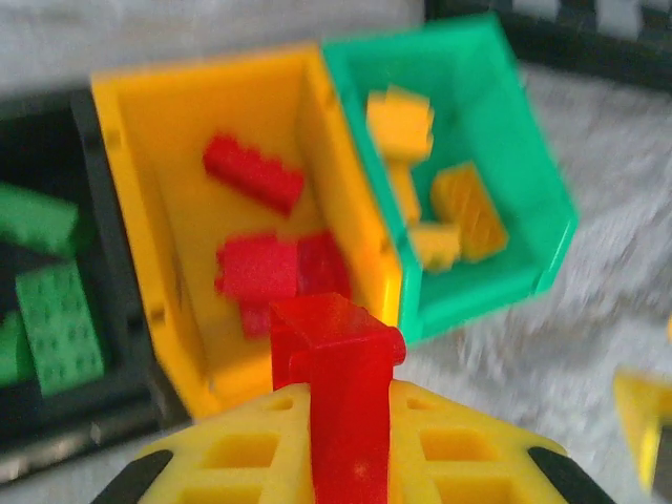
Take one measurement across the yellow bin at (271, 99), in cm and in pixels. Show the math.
Real size ≈ 12.1 cm
Edge pixels: (131, 250), (370, 192)
Size in pixels = √((370 − 131)² + (250 − 192)²) = 246 px
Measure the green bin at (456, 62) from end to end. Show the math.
Real size ≈ 18.3 cm
Edge pixels: (421, 28), (498, 307)
Size in pixels = √((498 − 421)² + (307 − 28)²) = 289 px
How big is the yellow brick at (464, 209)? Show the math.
Real size ≈ 6.8 cm
Edge pixels: (445, 170), (487, 256)
Size in pixels = √((487 − 445)² + (256 − 170)²) = 96 px
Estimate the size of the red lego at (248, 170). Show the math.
Real size ≈ 6.4 cm
Edge pixels: (207, 148), (299, 197)
Size in pixels = √((299 − 207)² + (197 − 148)²) = 104 px
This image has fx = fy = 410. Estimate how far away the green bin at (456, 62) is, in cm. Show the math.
Distance from the camera = focal length × real size ÷ size in pixels = 410 × 18.3 ÷ 289 = 26.0 cm
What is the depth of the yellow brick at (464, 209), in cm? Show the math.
Distance from the camera = focal length × real size ÷ size in pixels = 410 × 6.8 ÷ 96 = 29.0 cm
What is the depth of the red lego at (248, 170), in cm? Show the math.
Distance from the camera = focal length × real size ÷ size in pixels = 410 × 6.4 ÷ 104 = 25.2 cm
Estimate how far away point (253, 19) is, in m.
0.318
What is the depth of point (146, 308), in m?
0.184
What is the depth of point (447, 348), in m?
0.294
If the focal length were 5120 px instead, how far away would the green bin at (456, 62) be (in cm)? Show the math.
Distance from the camera = focal length × real size ÷ size in pixels = 5120 × 18.3 ÷ 289 = 324.2 cm
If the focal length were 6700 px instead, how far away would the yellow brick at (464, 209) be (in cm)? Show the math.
Distance from the camera = focal length × real size ÷ size in pixels = 6700 × 6.8 ÷ 96 = 474.6 cm
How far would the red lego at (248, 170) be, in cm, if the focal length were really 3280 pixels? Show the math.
Distance from the camera = focal length × real size ÷ size in pixels = 3280 × 6.4 ÷ 104 = 201.8 cm
